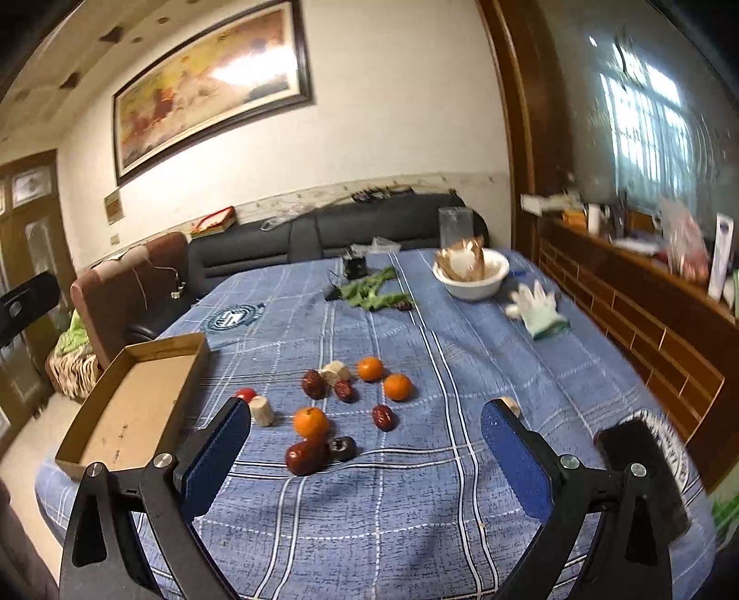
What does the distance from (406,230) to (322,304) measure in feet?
3.304

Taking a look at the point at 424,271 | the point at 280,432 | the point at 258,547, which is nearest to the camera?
the point at 258,547

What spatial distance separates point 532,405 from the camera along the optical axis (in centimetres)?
26.9

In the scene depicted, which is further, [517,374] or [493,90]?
[493,90]

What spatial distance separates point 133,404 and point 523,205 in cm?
143.0

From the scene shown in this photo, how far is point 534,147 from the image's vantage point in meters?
0.917

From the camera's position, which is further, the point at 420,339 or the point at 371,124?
the point at 371,124

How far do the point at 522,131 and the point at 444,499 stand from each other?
1568 millimetres

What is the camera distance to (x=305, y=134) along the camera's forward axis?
1.448 m

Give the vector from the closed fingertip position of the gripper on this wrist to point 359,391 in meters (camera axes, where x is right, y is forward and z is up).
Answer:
(-0.009, 0.212, -0.053)

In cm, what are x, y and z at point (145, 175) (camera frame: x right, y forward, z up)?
(-179.2, 157.0, 117.1)

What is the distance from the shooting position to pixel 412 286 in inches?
23.69

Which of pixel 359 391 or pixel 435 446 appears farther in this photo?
pixel 359 391

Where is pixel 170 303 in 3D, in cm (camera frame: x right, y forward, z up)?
(-121.2, 146.6, 9.4)

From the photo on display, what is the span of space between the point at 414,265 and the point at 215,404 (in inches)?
21.97

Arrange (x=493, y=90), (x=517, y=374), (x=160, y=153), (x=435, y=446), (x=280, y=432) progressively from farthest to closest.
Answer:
(x=160, y=153), (x=493, y=90), (x=517, y=374), (x=280, y=432), (x=435, y=446)

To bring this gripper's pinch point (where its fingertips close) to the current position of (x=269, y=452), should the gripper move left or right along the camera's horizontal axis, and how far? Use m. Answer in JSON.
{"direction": "left", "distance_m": 0.103}

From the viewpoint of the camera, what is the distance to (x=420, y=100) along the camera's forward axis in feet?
4.247

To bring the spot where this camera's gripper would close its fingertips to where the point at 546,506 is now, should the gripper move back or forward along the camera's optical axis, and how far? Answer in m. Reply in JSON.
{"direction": "back", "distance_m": 0.079}

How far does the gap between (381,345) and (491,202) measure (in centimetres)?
152.1

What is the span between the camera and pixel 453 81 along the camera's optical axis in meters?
1.204

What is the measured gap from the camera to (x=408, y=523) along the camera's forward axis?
17.5 cm

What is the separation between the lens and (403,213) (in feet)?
4.681

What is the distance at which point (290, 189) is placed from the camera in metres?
1.619

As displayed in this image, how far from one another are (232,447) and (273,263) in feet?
5.167

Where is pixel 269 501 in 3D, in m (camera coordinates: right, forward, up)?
(-0.084, 0.202, -0.161)

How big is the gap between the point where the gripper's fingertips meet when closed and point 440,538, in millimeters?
144
